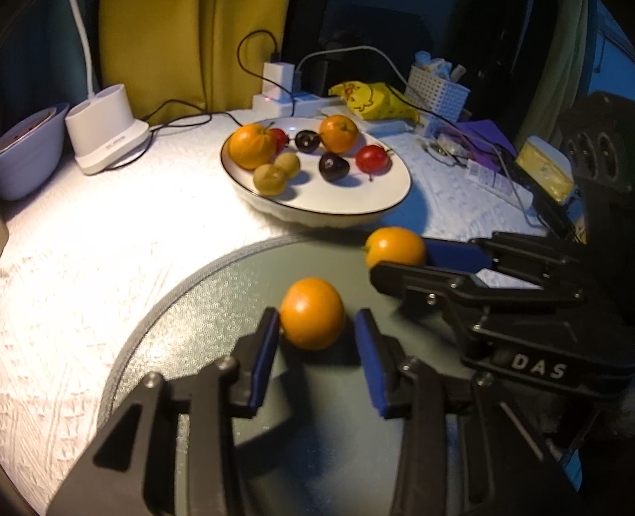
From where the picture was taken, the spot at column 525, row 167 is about 31.2 centimetres away.
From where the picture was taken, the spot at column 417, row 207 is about 24.2 centimetres away.
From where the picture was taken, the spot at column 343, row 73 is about 33.2 centimetres away.
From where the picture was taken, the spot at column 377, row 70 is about 38.9 centimetres away.
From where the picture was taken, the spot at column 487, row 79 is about 62.4 centimetres away.
